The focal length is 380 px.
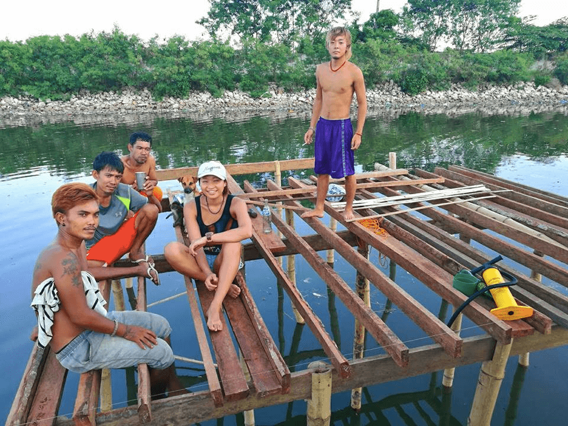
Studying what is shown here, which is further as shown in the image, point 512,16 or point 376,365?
point 512,16

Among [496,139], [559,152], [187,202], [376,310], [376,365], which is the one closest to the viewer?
[376,365]

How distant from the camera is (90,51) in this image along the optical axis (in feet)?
152

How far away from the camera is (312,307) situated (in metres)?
7.98

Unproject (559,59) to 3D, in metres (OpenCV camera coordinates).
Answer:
(36.44, -20.32, 50.03)

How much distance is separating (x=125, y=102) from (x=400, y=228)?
4596 centimetres

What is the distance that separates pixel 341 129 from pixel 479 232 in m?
2.51

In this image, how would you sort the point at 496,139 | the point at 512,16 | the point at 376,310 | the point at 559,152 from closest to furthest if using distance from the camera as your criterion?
the point at 376,310, the point at 559,152, the point at 496,139, the point at 512,16

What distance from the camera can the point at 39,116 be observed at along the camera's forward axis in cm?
3909

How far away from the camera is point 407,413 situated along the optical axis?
5641mm

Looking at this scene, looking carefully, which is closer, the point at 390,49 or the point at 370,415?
the point at 370,415

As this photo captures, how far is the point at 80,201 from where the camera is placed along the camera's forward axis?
121 inches

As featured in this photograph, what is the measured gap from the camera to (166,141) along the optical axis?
25656 millimetres

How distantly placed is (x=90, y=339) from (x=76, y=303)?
449 mm

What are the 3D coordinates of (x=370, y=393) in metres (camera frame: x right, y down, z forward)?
(1.37, 2.85, 5.96)

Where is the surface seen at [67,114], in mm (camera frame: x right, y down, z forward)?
(-23396, -10658, 40906)

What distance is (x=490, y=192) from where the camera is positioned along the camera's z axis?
7398 millimetres

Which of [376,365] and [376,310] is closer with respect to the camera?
[376,365]

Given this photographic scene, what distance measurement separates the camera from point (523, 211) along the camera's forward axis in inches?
257

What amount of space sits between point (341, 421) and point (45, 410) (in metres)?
4.06

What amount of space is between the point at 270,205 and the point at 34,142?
2554 cm

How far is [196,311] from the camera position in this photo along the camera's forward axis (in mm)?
3998

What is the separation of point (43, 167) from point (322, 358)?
18362 mm
